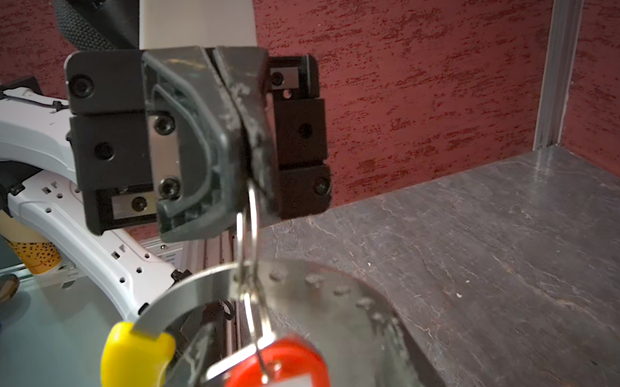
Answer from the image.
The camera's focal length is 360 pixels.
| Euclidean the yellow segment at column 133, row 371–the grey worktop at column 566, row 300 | 564 millimetres |
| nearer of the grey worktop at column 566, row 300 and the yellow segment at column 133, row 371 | the yellow segment |
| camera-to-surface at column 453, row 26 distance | 651 millimetres |
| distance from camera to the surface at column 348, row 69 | 648 millimetres |
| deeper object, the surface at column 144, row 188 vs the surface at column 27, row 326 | the surface at column 27, row 326 |
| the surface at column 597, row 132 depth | 715 millimetres |
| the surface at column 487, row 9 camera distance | 648 millimetres |
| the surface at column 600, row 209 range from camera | 626 millimetres |
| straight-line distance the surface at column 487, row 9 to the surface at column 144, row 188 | 719 millimetres |
